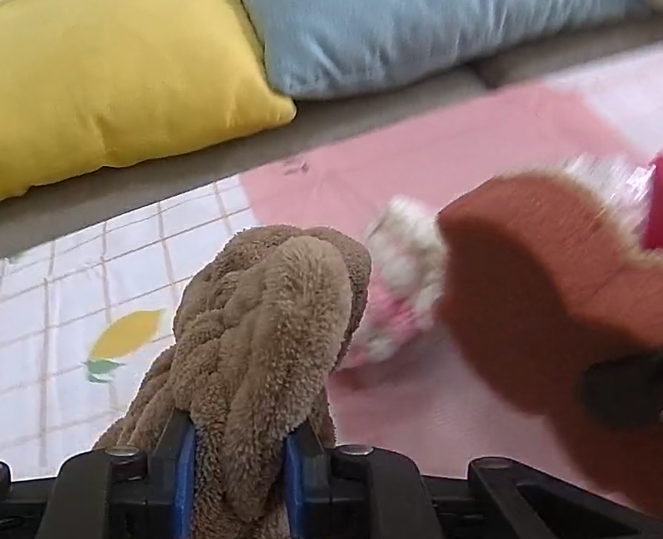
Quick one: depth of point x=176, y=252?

452 millimetres

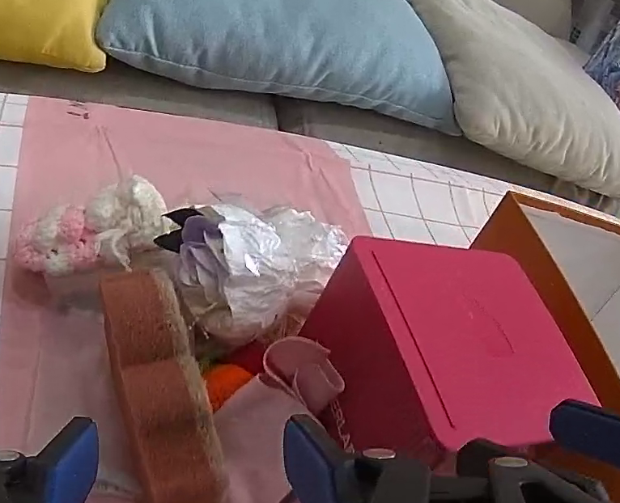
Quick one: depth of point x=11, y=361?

290 millimetres

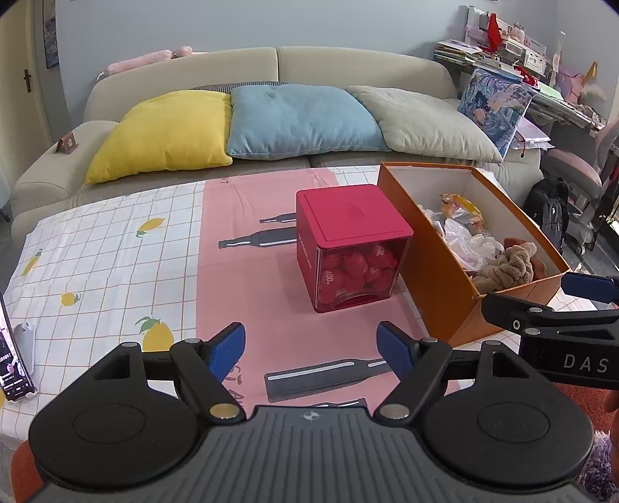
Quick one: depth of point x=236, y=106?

726 millimetres

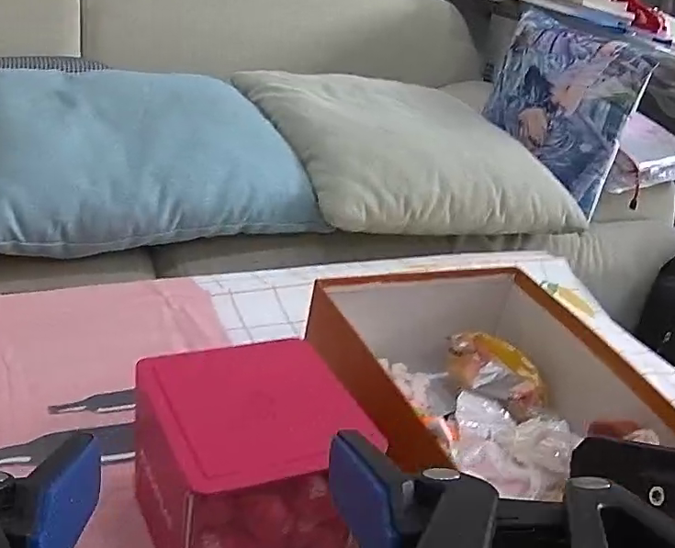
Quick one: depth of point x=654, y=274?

1176 millimetres

